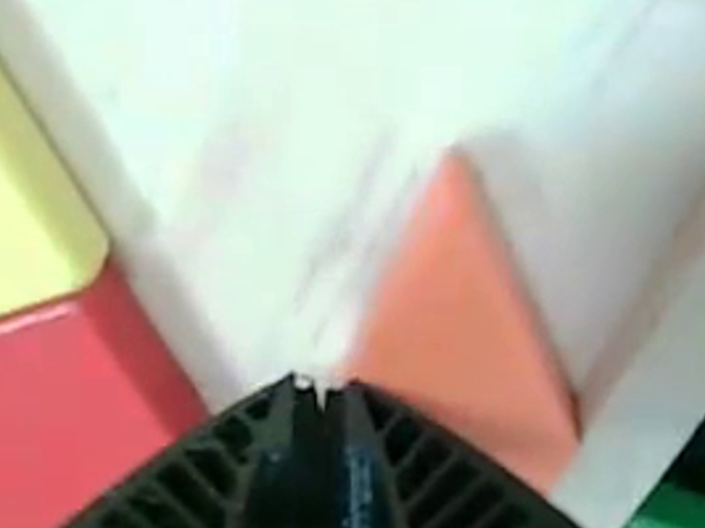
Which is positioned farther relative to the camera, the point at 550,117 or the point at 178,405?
the point at 178,405

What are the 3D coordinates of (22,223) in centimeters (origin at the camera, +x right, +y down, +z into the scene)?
(-3.1, -0.4, 11.6)

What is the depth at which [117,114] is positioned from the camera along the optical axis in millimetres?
113

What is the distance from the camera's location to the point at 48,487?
0.445 feet

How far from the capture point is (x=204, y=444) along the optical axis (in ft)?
0.375

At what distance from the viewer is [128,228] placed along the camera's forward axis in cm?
12.0

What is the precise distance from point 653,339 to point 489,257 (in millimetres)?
19

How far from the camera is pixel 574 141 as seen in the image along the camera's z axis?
109 millimetres

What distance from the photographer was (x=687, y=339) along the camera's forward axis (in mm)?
117

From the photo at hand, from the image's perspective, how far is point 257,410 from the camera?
0.122 m

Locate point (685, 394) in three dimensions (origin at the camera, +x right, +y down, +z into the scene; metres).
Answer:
(0.034, 0.013, 0.120)

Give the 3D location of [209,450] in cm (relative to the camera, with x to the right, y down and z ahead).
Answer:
(-1.3, 1.8, 11.4)

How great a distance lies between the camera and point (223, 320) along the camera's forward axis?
126 millimetres

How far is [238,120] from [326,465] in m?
0.037

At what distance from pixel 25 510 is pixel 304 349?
0.127 feet

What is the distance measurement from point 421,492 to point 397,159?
31 millimetres

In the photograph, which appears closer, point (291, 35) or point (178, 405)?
point (291, 35)

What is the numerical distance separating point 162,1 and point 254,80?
0.010m

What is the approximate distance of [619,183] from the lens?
0.363 feet

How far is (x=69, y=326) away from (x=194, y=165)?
0.021m
